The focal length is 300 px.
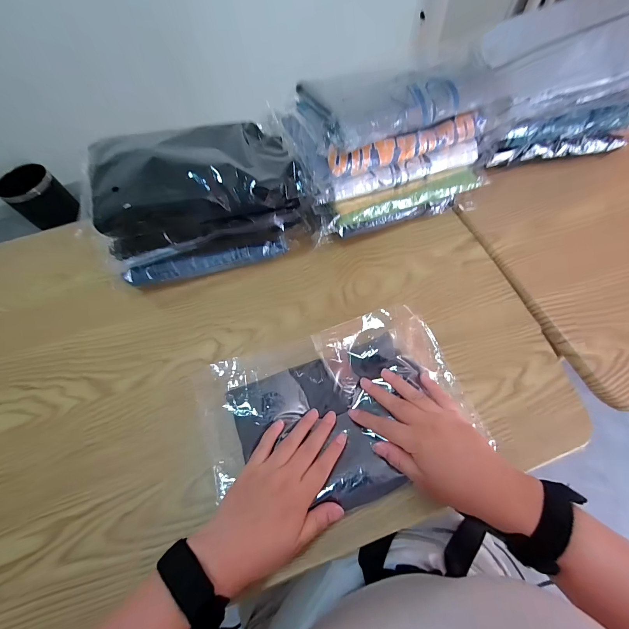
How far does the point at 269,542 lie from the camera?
0.821 feet

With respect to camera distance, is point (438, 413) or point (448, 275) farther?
point (448, 275)

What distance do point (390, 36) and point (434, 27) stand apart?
243 mm

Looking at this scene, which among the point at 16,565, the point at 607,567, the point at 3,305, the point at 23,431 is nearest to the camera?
the point at 607,567

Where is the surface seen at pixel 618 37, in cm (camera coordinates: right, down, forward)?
(39.3, -35.8, 38.4)

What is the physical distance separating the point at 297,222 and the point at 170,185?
0.159 m

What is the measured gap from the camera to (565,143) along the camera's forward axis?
0.484m

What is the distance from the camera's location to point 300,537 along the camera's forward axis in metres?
0.269

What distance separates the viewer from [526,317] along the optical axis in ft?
1.323

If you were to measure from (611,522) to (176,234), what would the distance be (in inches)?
57.90

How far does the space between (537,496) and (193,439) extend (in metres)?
0.343

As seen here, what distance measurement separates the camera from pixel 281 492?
0.281 metres

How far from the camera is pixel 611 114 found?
45.1 cm

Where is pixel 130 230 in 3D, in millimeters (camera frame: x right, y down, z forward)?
(-221, -101, 357)

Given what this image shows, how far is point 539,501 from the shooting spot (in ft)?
0.789

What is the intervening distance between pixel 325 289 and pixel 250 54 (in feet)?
8.503

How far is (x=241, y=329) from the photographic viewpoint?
42.0 cm

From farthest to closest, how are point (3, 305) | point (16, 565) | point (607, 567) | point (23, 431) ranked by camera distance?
point (3, 305) → point (23, 431) → point (16, 565) → point (607, 567)

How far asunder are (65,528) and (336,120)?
54.5 cm

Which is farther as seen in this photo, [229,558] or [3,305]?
[3,305]

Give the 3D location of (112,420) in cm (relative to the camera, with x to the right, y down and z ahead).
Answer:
(-25.4, 13.3, 37.3)

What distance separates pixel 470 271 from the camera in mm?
441

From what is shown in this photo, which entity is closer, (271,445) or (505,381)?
(271,445)
